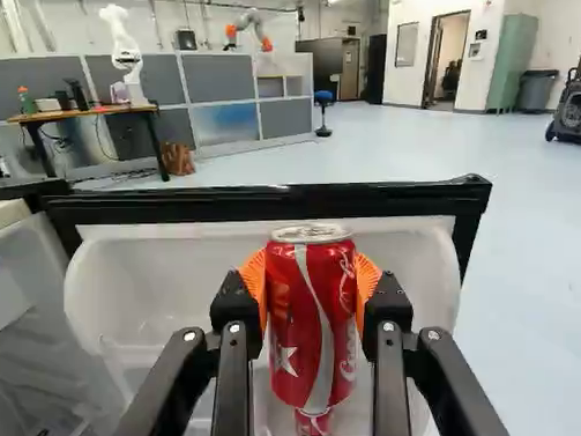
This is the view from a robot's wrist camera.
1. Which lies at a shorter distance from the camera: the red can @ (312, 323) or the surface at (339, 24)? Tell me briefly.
The red can @ (312, 323) is closest.
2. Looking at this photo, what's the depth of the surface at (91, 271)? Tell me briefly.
Somewhere near 29.3 cm.
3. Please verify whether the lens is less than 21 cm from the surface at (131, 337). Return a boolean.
False
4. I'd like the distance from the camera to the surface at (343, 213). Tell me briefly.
I'd say 28.2 cm.
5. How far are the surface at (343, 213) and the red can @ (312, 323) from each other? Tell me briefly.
Approximately 15.3 cm.
